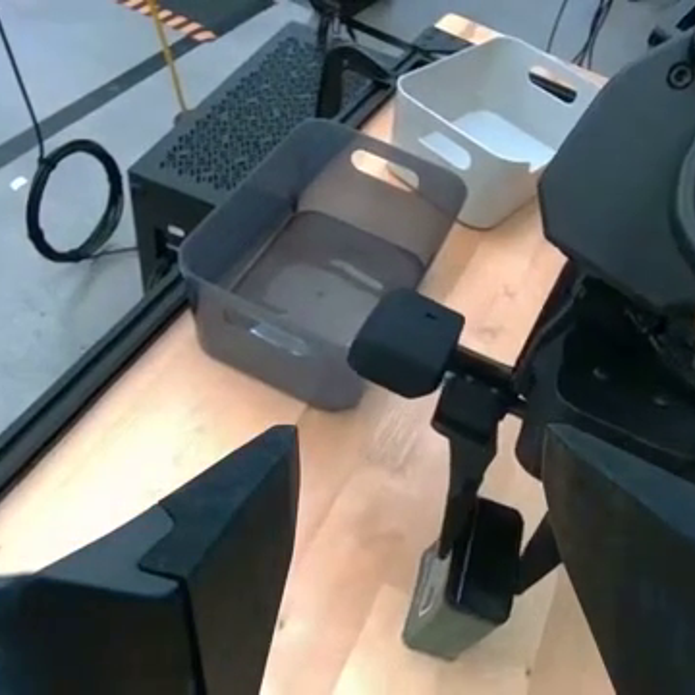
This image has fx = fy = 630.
The forward offset of the dark grey bin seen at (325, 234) from the gripper's fingertips along the gripper's axis is 0.426 m.
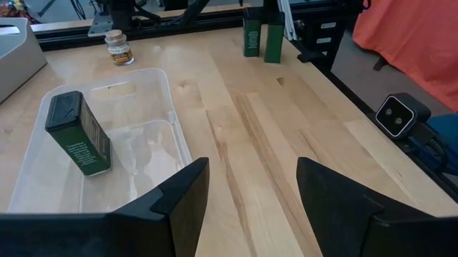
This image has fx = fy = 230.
The forward offset of the tan-lidded jar from the gripper's fingertips along the gripper's axis is 0.378 m.
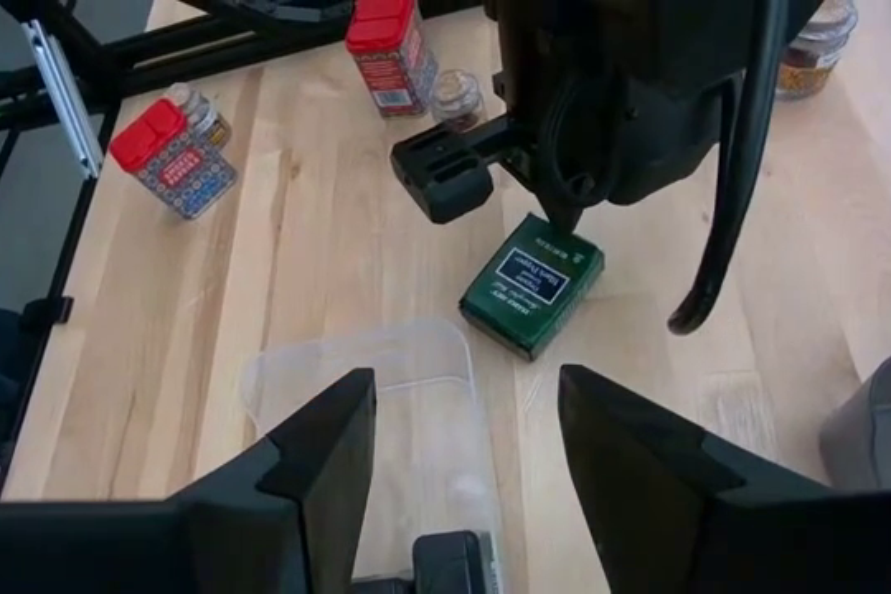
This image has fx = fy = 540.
The forward offset of the container seen at (434, 494) from the gripper's fingertips along the gripper's axis is 0.172 m.
